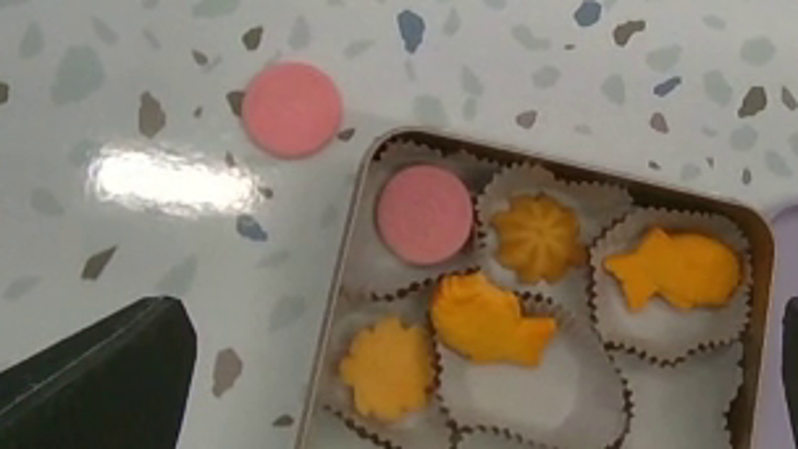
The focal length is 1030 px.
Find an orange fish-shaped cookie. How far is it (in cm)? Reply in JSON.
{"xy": [683, 269], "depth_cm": 47.2}
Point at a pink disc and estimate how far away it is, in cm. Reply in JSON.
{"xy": [426, 216], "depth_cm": 45.2}
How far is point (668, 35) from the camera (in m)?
0.520
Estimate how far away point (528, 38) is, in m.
0.504
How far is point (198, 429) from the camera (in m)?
0.435
